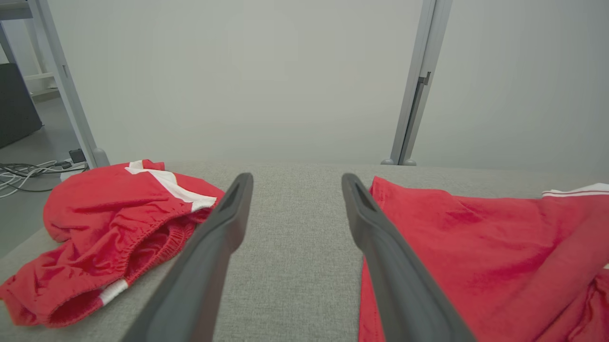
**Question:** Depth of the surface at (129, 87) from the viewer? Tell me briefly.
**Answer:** Close to 674 millimetres.

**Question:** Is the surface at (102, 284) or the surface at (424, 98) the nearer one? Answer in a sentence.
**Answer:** The surface at (102, 284) is in front.

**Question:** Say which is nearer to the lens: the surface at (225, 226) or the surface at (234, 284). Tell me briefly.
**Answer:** the surface at (225, 226)

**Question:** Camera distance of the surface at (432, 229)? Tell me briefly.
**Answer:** Maybe 254 millimetres.

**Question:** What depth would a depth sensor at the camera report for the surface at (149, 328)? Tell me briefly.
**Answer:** About 49 millimetres from the camera.

